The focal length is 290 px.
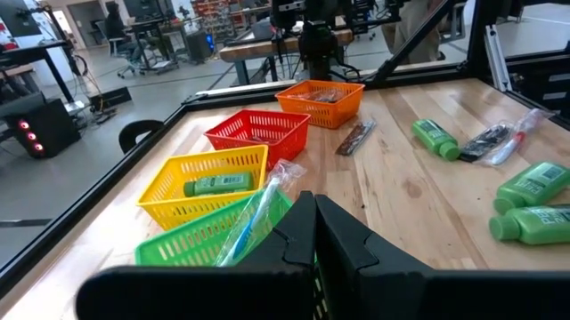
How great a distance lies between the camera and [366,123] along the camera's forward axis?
0.60 m

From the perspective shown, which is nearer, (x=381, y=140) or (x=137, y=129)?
(x=381, y=140)

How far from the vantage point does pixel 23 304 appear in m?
0.34

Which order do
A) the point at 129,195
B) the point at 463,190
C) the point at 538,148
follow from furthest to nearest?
the point at 129,195 > the point at 538,148 > the point at 463,190

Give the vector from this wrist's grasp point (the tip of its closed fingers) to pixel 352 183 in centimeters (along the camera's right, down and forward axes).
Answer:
(8.8, 1.1, 32.2)

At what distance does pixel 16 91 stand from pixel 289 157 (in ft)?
13.80

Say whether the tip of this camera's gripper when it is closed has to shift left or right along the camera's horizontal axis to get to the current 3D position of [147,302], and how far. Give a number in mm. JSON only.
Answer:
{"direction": "left", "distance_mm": 27}

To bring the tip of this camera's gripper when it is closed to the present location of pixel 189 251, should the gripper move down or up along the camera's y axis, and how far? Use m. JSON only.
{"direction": "down", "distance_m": 0.078}

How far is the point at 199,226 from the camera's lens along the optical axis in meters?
0.31

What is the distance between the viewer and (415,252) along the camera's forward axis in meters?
0.31

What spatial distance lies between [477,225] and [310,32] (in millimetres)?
521

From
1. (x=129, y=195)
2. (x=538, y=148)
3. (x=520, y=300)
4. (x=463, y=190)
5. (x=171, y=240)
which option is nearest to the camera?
(x=520, y=300)

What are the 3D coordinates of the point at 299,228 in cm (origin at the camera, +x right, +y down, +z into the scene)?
(0.3, 1.7, 7.6)

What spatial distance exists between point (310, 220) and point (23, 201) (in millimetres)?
3379

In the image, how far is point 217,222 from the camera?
0.32m

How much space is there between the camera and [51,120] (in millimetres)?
3266

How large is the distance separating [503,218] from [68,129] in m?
4.28

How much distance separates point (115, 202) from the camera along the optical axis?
1.627 ft

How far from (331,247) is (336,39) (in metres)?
0.68

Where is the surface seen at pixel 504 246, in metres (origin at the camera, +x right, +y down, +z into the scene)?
(0.225, 0.086, 0.295)

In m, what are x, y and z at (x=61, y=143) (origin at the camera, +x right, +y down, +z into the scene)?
(-2.663, -0.236, 3.381)

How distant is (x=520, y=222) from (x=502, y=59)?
0.55 metres

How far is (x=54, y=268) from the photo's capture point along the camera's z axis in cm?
37.8

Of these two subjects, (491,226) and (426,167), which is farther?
(426,167)

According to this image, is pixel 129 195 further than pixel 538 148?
Yes

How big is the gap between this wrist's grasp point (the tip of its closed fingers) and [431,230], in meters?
0.28

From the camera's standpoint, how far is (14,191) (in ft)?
8.90
